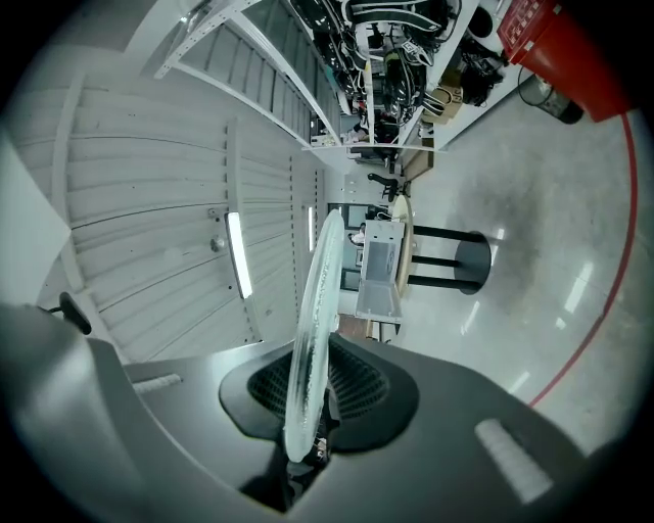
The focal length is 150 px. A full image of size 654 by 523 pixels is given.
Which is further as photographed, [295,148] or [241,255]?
[295,148]

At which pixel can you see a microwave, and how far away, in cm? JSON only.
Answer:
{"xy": [380, 269], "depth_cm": 114.6}

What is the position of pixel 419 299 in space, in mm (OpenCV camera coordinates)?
(1809, 779, 2621)

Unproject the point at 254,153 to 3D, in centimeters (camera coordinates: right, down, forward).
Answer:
(-130.0, -197.2, 241.7)

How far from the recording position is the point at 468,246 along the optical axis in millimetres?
1244

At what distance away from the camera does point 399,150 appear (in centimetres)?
405.4

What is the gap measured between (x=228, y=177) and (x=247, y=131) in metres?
1.017

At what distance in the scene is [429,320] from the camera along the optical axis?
2.030 metres

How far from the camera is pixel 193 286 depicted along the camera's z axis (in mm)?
1717

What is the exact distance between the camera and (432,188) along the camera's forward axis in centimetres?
228.8

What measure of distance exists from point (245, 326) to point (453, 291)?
354.1cm

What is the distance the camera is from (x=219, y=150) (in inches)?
67.69

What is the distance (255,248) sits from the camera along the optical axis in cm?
294.5

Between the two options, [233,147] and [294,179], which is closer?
[233,147]

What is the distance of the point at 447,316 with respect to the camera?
155.7cm

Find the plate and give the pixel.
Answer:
(313, 317)

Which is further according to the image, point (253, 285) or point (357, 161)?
point (357, 161)

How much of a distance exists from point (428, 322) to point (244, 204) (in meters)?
3.647

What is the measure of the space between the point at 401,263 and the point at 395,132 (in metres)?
5.036
